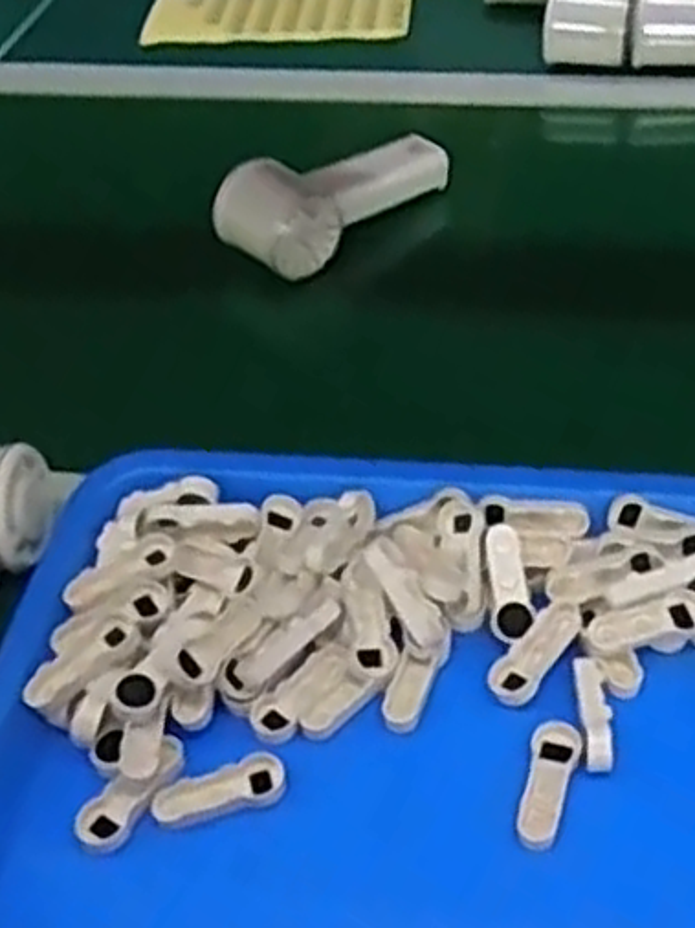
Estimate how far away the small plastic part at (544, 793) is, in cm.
44.9
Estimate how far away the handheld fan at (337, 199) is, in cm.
73.3
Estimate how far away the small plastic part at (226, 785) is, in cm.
46.0
